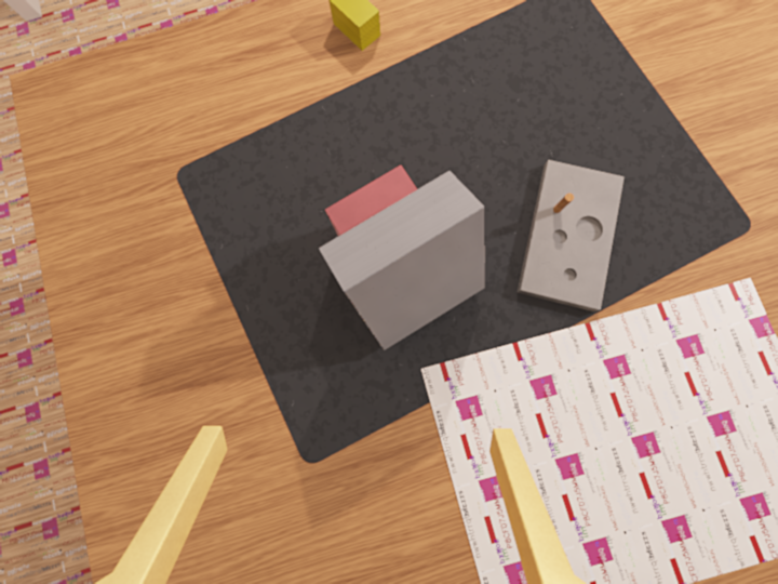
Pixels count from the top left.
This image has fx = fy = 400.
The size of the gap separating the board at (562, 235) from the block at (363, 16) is 20.9 cm.
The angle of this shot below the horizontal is 80 degrees.
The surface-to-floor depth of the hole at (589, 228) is 0.4 cm.
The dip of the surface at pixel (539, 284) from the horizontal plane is 0 degrees.
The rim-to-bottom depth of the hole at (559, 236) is 0.3 cm.
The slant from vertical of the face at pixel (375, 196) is 90 degrees.
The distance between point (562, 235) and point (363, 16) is 27.3 cm.
